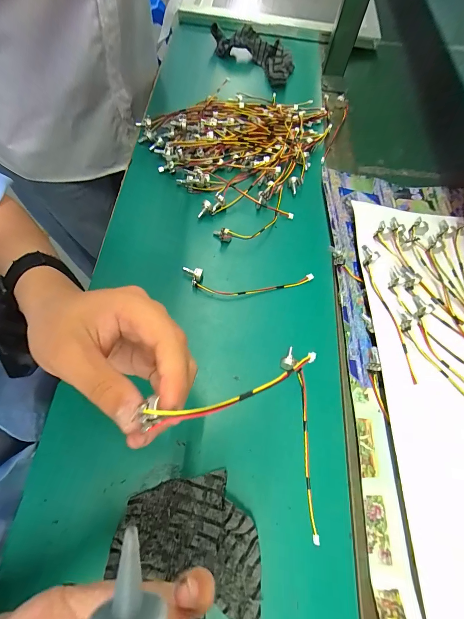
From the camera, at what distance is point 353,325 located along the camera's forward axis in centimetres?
34.1

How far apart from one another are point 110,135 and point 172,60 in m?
0.390

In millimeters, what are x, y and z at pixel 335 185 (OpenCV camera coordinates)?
(155, -185, 428)

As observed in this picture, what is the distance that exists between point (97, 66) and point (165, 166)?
0.182 metres

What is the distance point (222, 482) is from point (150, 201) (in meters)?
0.407

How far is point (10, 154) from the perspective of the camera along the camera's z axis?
1.555ft

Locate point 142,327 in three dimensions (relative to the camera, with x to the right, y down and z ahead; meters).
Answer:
(-0.050, 0.010, 0.162)

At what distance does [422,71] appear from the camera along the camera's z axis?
51.1 cm

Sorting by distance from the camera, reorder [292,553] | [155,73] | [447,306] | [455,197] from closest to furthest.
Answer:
[292,553], [447,306], [455,197], [155,73]

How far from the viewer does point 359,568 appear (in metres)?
0.252

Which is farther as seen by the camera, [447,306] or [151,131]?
[151,131]

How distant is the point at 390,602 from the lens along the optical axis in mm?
238

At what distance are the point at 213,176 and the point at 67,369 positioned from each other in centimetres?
33.5

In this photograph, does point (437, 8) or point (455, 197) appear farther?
point (437, 8)

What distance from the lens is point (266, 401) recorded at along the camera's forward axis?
0.343m

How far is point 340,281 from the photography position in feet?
1.184

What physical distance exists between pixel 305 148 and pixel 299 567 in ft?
1.791

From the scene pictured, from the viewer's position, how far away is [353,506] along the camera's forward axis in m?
0.273

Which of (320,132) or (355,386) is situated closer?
(355,386)

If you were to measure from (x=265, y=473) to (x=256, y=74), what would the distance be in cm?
69.3

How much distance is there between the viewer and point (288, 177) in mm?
416

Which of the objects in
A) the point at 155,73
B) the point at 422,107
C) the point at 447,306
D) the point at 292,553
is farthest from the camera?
the point at 422,107

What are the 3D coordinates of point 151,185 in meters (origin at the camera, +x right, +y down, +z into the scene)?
(-0.126, -0.194, 0.448)
